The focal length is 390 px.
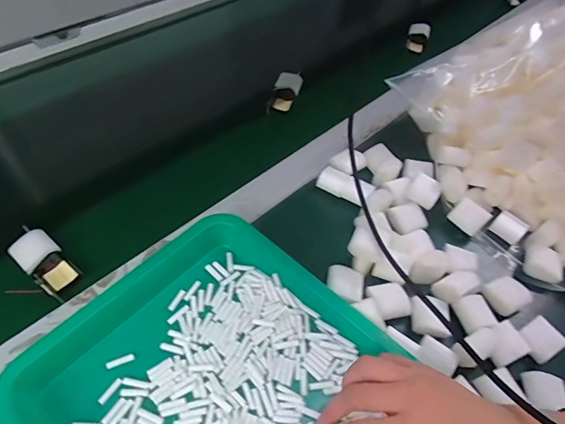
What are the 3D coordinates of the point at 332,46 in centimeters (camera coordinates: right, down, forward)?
(13.6, -44.8, 106.6)

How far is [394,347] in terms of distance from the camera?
349mm

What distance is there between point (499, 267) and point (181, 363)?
1.181 feet

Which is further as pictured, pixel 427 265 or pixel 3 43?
pixel 3 43

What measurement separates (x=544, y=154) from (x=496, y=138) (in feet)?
0.185

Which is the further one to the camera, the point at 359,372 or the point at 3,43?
the point at 3,43

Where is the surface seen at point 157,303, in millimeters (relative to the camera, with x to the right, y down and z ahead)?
(-123, 90, 385)

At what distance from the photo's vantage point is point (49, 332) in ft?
1.194

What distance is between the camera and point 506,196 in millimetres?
477

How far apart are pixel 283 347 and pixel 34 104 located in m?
0.613

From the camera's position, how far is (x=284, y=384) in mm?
348

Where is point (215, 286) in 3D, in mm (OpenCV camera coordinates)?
(-68, 76, 401)

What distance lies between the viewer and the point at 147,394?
33.3 centimetres

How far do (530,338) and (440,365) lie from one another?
10.0cm

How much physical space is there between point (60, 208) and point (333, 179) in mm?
543

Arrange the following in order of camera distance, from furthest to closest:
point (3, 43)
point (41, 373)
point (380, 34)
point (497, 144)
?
point (380, 34)
point (3, 43)
point (497, 144)
point (41, 373)

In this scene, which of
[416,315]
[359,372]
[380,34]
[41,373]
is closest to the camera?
[359,372]

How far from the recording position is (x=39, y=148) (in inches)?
27.64

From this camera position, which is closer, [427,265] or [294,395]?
[294,395]

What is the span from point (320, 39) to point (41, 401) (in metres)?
1.024

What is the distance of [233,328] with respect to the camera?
372 mm

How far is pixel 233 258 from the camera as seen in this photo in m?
0.420

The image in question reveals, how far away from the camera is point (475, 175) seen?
0.483m
